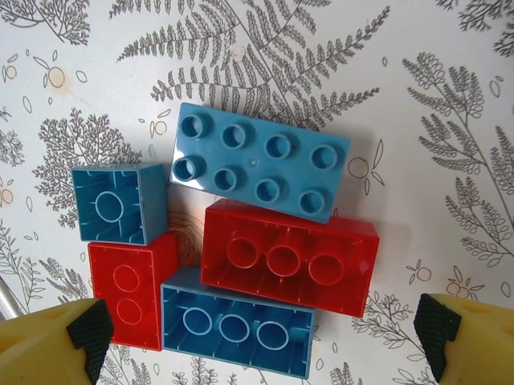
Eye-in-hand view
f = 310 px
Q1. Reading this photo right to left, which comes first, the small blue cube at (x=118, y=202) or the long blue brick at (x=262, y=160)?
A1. the long blue brick

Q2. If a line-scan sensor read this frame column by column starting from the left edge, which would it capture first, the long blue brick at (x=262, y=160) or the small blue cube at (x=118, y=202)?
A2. the small blue cube

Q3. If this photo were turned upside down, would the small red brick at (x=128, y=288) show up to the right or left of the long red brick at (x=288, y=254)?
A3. right

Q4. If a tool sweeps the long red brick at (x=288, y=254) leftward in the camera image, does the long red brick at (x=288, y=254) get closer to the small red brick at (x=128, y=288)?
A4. yes

